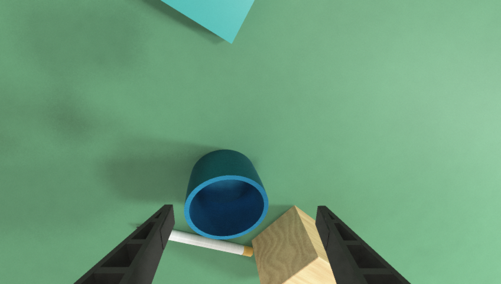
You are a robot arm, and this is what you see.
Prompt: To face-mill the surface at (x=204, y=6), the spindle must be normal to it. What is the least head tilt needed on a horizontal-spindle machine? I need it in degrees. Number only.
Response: 90

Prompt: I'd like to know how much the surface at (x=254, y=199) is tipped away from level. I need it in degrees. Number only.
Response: 86

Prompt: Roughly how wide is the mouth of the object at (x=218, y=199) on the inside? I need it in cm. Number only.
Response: 5

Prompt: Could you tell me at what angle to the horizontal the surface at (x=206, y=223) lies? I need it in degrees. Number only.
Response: 88

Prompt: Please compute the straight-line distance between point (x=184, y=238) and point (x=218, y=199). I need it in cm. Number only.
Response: 5

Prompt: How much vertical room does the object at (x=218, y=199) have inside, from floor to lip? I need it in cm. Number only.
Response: 3

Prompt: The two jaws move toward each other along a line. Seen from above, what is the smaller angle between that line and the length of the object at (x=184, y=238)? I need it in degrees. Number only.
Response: 27

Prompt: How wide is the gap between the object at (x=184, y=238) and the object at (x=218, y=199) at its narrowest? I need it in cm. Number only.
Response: 4

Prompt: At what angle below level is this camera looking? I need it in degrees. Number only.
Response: 60

